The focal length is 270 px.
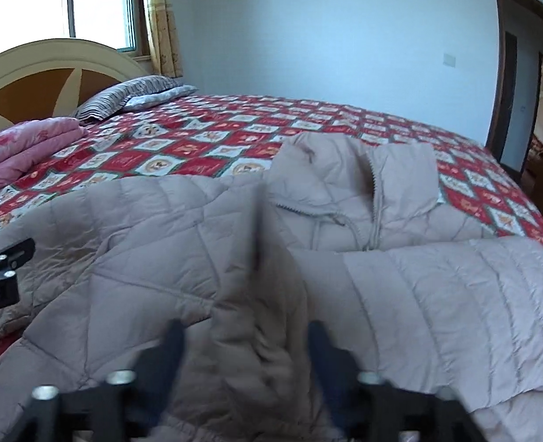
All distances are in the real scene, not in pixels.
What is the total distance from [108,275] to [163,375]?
0.490ft

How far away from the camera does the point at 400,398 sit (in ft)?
0.196

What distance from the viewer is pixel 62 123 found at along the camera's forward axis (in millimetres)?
679

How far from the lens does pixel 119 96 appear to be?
3.508 ft

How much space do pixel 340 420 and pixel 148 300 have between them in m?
0.148

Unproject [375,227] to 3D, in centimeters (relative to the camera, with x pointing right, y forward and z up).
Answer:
(11.8, 29.1, -0.5)

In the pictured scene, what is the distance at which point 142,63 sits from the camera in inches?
58.82

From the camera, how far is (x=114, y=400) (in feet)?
0.168

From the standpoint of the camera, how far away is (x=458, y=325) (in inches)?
6.67

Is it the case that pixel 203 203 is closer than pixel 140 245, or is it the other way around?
pixel 140 245

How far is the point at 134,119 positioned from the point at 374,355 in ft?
3.584

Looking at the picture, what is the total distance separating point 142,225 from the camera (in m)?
0.234

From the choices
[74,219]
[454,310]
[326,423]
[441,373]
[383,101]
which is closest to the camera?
[326,423]

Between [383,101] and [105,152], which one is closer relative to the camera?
[105,152]

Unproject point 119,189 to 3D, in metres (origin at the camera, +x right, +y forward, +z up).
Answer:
(-0.174, 0.277, 0.041)

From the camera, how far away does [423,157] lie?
0.304m

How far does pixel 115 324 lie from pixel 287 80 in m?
2.226

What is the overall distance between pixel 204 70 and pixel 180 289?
2499mm

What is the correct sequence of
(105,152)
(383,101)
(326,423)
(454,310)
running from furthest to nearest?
(383,101), (105,152), (454,310), (326,423)

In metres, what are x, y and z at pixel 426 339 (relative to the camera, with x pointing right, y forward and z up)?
(0.117, 0.161, -0.082)

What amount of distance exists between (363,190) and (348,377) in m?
0.324

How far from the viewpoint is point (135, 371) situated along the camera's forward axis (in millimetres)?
66

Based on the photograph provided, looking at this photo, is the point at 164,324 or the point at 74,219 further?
the point at 74,219
